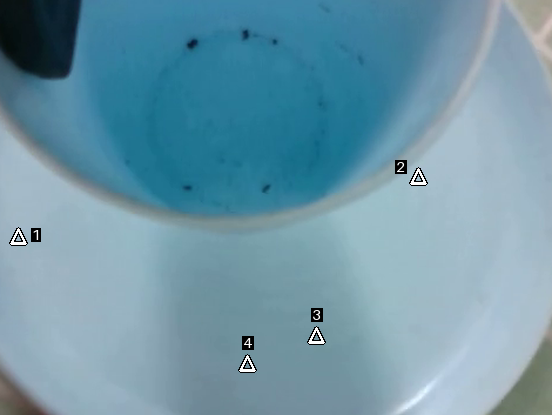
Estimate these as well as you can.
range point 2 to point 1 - 14.1cm
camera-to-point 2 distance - 26.2cm
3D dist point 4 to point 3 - 2.7cm
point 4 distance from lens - 25.3cm
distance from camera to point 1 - 23.8cm
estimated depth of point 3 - 25.7cm
